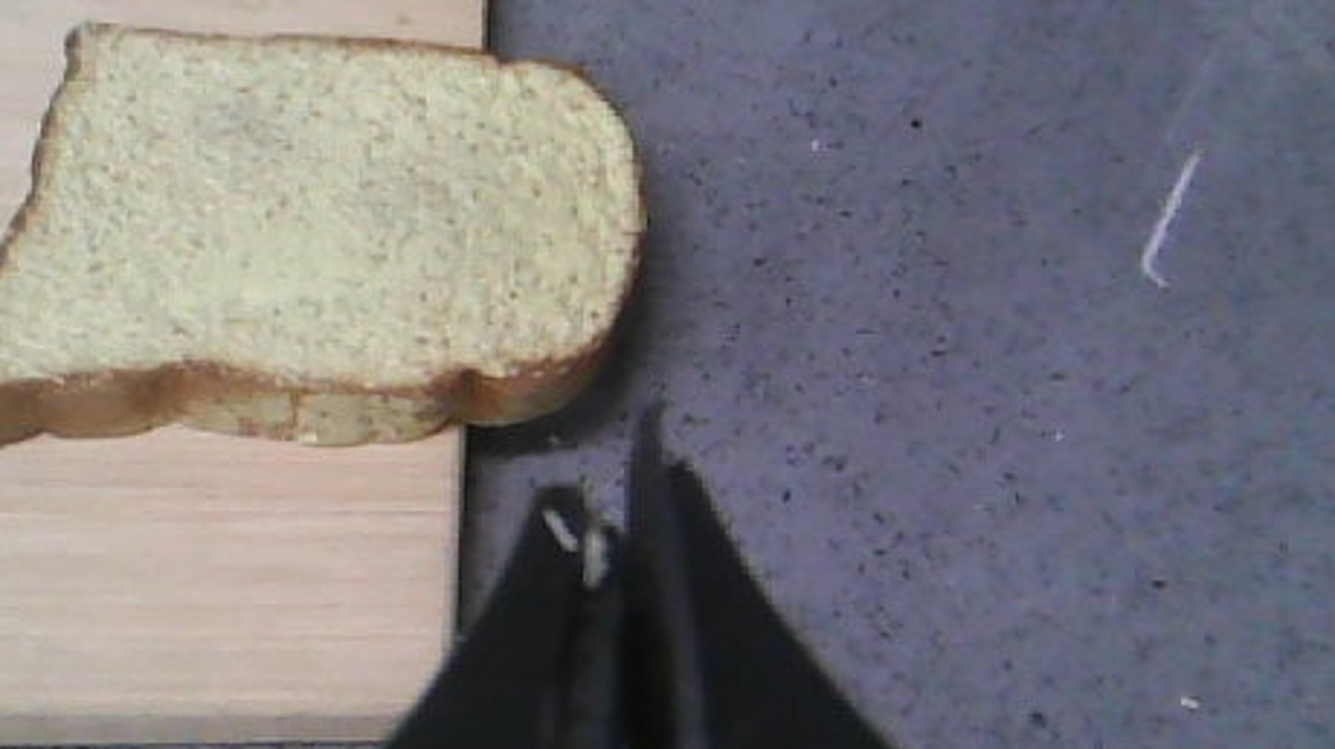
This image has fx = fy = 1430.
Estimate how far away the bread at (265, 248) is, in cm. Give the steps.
Physical span ≈ 14.1 cm
Edges: (5, 233), (637, 270)
Apparent span = √((637 − 5)² + (270 − 233)²) = 633 px
Distance from the camera = focal length × physical span ÷ apparent span = 1430 × 14.1 ÷ 633 = 31.9 cm
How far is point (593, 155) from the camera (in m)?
0.34
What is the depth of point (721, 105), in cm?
40.8
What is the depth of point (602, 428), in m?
0.33
